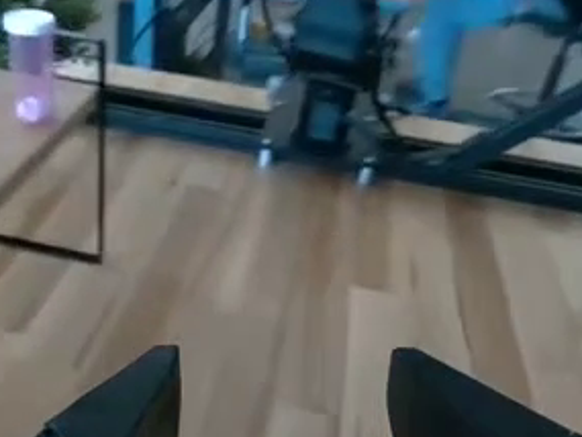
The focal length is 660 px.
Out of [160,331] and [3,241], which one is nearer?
[160,331]

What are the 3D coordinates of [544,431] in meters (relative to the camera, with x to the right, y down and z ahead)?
(0.029, 0.025, 0.077)

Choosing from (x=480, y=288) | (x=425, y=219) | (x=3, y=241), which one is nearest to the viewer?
(x=3, y=241)

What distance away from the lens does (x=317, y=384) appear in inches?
17.36

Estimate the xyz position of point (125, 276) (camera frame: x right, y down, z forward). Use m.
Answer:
(-0.130, 0.046, 0.507)

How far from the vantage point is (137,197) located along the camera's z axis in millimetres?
607

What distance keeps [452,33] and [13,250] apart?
425mm

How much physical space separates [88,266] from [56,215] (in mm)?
78

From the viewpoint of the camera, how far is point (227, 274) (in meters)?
0.53

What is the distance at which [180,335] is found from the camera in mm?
460

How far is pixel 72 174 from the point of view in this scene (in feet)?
2.04

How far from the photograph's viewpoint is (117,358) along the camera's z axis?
431 mm

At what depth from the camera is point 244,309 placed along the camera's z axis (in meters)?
0.50

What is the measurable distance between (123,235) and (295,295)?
155mm

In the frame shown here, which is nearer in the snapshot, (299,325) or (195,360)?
(195,360)

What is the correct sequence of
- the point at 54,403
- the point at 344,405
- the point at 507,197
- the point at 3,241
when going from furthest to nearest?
the point at 507,197, the point at 3,241, the point at 344,405, the point at 54,403

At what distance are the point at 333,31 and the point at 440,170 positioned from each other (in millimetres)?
182

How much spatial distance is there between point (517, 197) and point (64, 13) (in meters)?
0.48

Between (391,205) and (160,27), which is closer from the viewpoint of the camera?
(391,205)

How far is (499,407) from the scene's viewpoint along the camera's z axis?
83 millimetres

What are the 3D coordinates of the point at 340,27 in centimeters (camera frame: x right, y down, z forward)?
(4.4, -17.7, 63.8)

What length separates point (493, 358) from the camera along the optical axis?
49.3cm

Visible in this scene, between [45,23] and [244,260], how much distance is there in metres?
0.26
